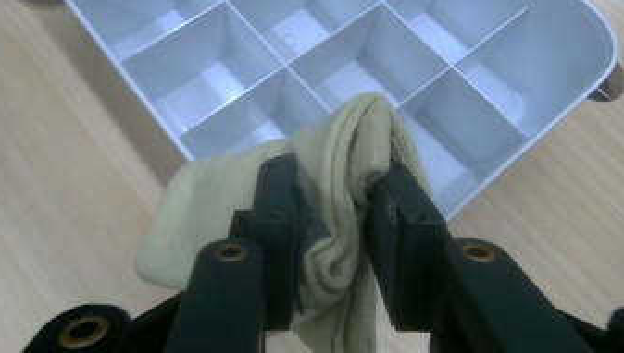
I'm checking: the surface at (473, 122) further than 46cm from the camera? no
What distance is the pale yellow-green sock near (336, 217) from the camera at, in cm? 9.1cm
Distance of the tray near (547, 78) from the lens, in cm? 28.0cm
Work out how far the surface at (387, 257) is from the camera's viewpoint. I need it in cm. 8.2cm
Give the depth of the surface at (174, 39) relative to the camera. I need it in cm. 24.3cm
Estimate the distance between the camera and the surface at (210, 106). I need it in cm. 28.4cm
